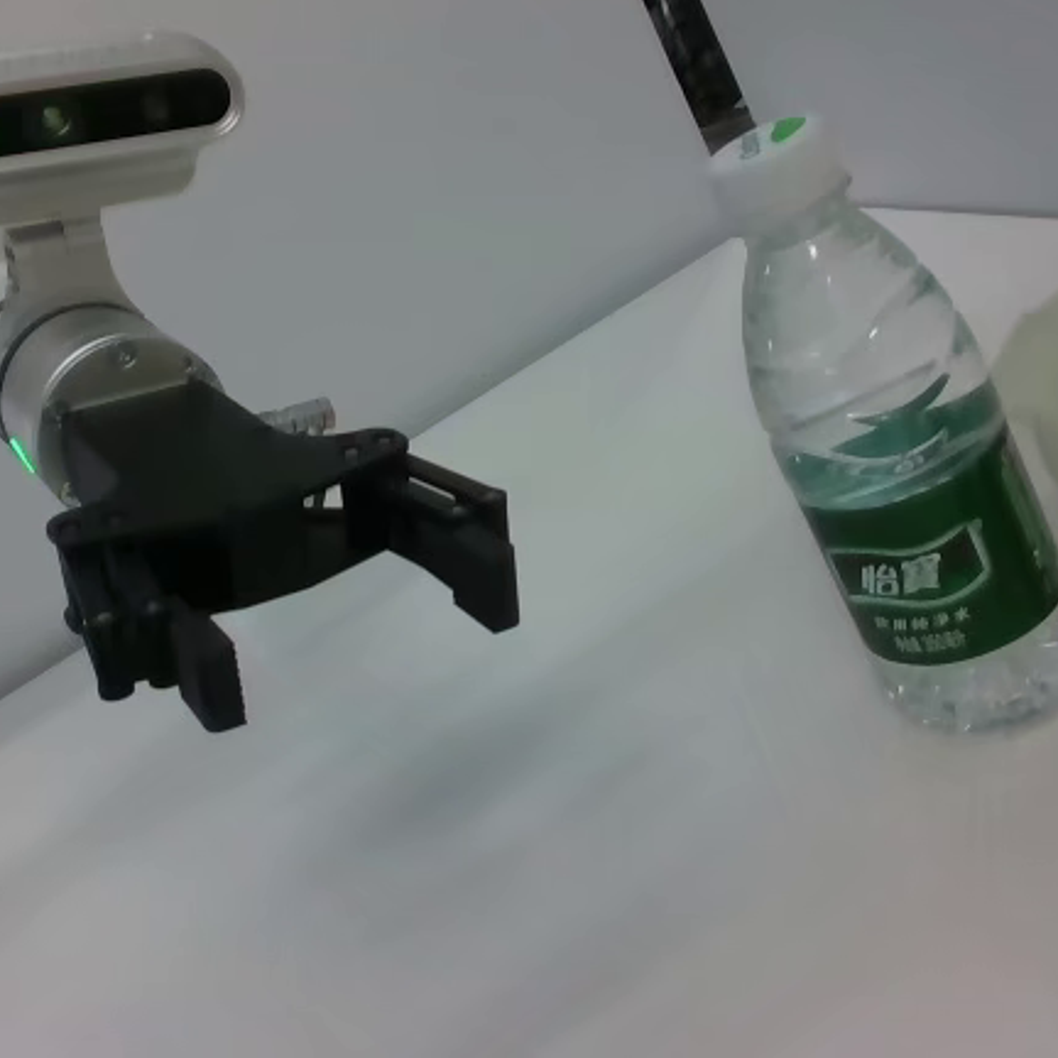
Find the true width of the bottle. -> about 58 mm
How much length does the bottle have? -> about 183 mm
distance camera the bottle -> about 390 mm
